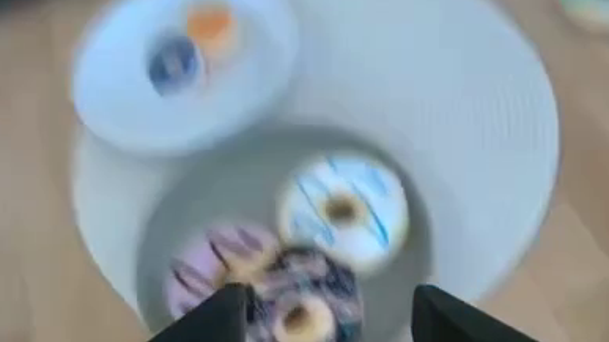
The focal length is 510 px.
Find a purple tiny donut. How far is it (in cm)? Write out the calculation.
Location: (230, 241)
Edges: (166, 292), (260, 225)
Span in pixels = √((260 − 166)² + (292 − 225)²) = 115 px
Real span ≈ 7.3 cm
Distance = focal length × real span / span in pixels = 510 × 7.3 / 115 = 32.4 cm
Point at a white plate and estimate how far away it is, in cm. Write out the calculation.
Location: (159, 126)
Edges: (79, 113), (290, 8)
Span in pixels = √((290 − 79)² + (113 − 8)²) = 236 px
Real span ≈ 20.1 cm
Distance = focal length × real span / span in pixels = 510 × 20.1 / 236 = 43.4 cm
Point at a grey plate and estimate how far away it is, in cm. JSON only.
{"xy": [230, 185], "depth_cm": 37.2}
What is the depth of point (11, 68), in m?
0.500
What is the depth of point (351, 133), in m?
0.373
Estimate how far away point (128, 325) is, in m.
0.345
